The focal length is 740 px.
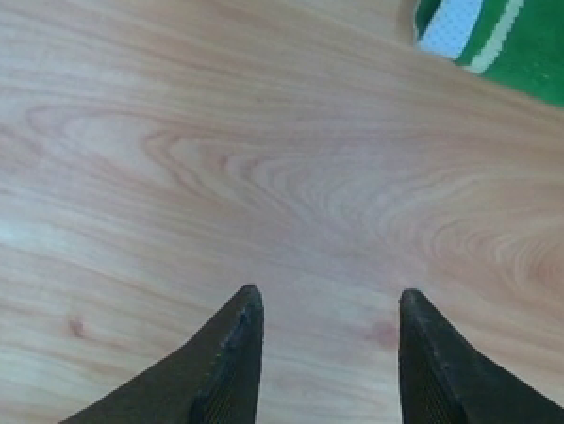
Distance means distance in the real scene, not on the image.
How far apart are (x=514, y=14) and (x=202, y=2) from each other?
121 millimetres

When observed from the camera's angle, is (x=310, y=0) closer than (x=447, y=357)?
No

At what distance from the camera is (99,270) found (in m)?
0.295

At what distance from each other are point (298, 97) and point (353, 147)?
3.1 centimetres

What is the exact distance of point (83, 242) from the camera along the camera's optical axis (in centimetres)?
29.1

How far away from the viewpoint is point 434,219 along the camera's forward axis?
1.039 feet

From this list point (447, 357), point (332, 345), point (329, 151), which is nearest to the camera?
point (447, 357)

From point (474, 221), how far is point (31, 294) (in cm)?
18.6

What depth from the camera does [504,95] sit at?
308mm

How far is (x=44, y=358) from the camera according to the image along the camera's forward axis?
30.0 cm

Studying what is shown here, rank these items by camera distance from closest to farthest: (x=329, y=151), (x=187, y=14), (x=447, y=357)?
(x=447, y=357), (x=187, y=14), (x=329, y=151)

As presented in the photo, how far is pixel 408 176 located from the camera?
0.309 meters

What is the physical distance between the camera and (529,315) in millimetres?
338

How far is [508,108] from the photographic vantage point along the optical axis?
1.016 feet

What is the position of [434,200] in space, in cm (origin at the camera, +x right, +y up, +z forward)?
(6.6, 0.5, 31.4)

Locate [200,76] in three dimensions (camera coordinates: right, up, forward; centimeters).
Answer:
(-3.0, 5.2, 28.3)

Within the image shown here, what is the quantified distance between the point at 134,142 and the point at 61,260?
0.055 metres

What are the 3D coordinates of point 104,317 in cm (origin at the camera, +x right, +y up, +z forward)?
(-7.0, -4.2, 30.0)

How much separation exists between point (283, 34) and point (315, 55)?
0.015 metres

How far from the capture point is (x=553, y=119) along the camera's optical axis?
0.315 meters

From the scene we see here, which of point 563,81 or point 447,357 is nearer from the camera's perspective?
point 447,357

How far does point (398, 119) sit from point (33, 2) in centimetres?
14.6

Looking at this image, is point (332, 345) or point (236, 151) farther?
point (332, 345)
